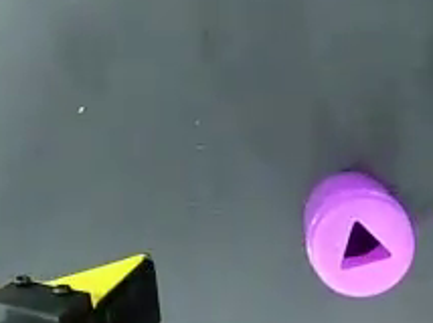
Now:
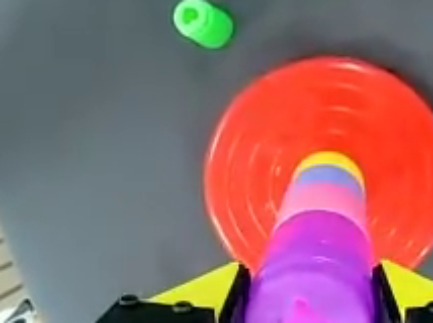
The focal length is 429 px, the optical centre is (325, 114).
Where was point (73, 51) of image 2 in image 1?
[227, 93]
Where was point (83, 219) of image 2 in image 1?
out of view
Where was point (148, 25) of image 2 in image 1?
[414, 86]
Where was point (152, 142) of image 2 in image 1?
[383, 302]
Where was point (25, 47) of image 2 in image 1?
[104, 53]
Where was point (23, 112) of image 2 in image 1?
[81, 181]
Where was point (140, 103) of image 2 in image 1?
hidden
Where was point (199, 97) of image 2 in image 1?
out of view
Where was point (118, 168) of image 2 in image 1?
out of view
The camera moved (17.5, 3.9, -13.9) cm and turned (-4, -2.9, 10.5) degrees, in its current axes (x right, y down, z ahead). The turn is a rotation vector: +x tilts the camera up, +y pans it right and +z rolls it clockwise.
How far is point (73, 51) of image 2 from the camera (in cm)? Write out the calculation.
Same point in image 1: (227, 93)
Lens distortion: too large to triangulate
Depth by eye ≈ 30.8 cm
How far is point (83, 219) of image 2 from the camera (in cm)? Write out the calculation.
Same point in image 1: out of view, so can't triangulate
Depth by eye ≈ 31.1 cm
